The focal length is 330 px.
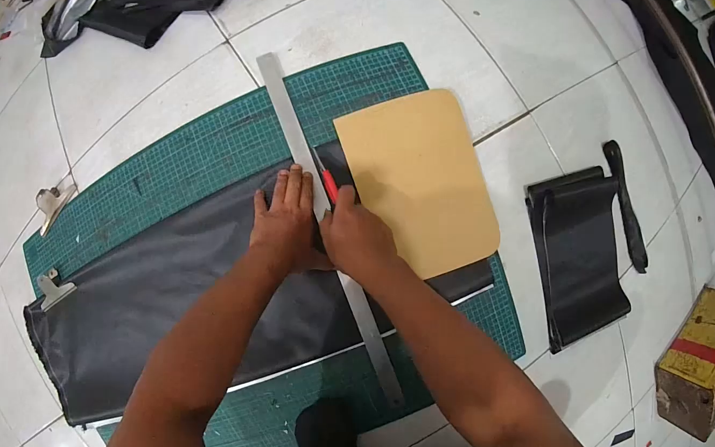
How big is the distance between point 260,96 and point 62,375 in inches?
27.80

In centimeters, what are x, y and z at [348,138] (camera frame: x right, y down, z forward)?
(-1.3, -12.7, 48.3)

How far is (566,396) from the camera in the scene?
1.704 ft

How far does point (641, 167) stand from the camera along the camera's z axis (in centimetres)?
54.1

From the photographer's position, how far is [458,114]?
1.618 feet

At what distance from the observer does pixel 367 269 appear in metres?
0.366

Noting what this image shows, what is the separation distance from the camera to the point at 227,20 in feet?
1.645

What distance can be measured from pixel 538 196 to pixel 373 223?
0.321m

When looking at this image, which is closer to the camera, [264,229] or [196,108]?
[264,229]

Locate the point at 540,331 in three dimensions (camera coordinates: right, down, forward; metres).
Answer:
(0.341, 0.190, 0.520)

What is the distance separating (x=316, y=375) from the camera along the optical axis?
0.485 meters

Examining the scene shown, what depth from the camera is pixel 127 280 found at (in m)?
0.464

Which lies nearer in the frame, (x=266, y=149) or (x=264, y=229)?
(x=264, y=229)

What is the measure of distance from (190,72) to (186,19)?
135 mm

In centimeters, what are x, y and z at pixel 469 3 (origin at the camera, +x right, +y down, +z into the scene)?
(23.1, -45.3, 53.9)

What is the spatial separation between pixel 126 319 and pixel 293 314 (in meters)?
0.321

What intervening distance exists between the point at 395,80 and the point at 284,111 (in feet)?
0.622

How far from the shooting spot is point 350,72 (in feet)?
1.677

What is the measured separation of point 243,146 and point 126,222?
24.8 centimetres

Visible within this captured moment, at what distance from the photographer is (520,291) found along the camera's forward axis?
0.519 metres

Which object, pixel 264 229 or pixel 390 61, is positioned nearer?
pixel 264 229
